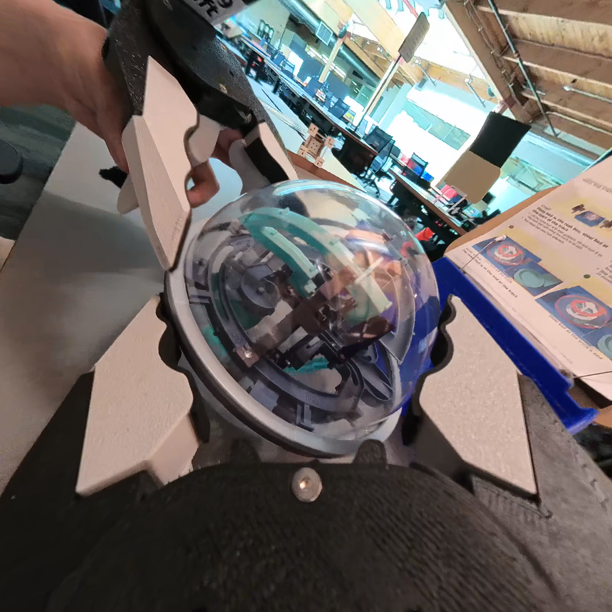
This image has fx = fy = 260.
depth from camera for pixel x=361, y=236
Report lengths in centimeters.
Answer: around 12.2 centimeters
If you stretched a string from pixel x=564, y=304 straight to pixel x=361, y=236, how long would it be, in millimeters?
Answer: around 412 millimeters
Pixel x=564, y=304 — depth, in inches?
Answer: around 14.1 inches
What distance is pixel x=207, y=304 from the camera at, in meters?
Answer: around 0.111 meters
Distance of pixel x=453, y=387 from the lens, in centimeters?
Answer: around 7.4 centimeters
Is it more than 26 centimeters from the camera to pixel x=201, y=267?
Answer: no
